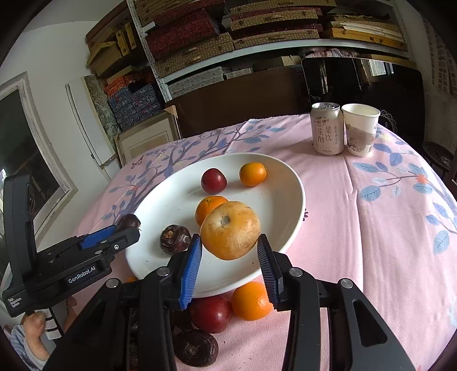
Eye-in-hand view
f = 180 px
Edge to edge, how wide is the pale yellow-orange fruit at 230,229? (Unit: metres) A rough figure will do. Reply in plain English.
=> I'd estimate 0.04 m.
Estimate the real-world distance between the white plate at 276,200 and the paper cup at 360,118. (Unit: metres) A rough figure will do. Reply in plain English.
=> I get 0.19 m.
